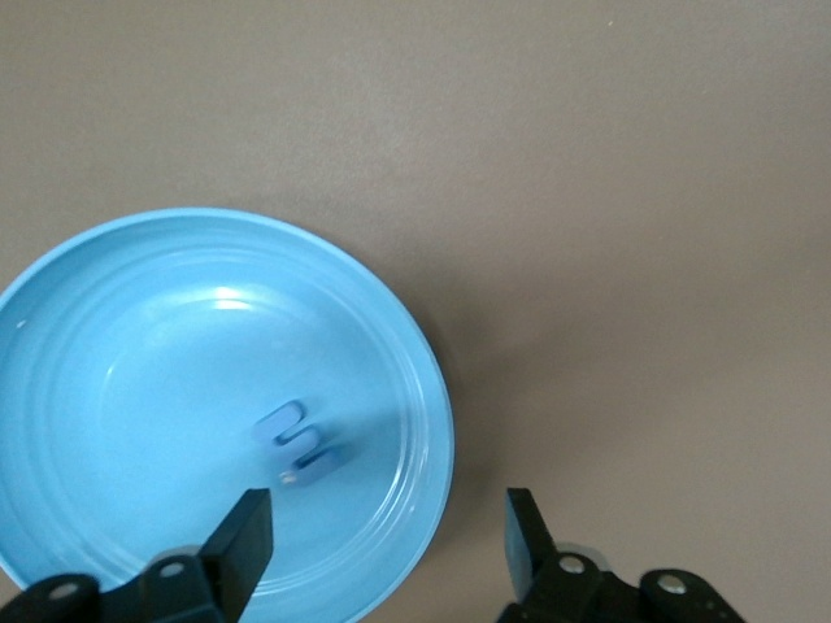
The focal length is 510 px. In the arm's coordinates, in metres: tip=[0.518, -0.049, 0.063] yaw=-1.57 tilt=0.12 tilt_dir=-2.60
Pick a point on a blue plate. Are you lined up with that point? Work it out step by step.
Blue plate: pixel (198, 356)
Where the gripper would land: (387, 432)
Offset right in the image ~ -0.081 m
Offset up in the image ~ 0.036 m
Image right, in the arm's axes = (cos(yaw), sin(yaw)) = (cos(-1.57), sin(-1.57)) = (0.001, -1.000)
Image up, in the arm's axes = (-sin(yaw), cos(yaw)) = (1.000, 0.001)
Move = offset right * image right + offset up * image up = -0.081 * (0.001, -1.000) + 0.036 * (1.000, 0.001) = (0.036, 0.081) m
Goal = tip + move = (0.518, -0.049) + (0.036, 0.081) = (0.554, 0.032) m
Distance to move = sqrt(0.036**2 + 0.081**2) = 0.089 m
Lined up (within 0.02 m)? 0.089 >= 0.02, so no
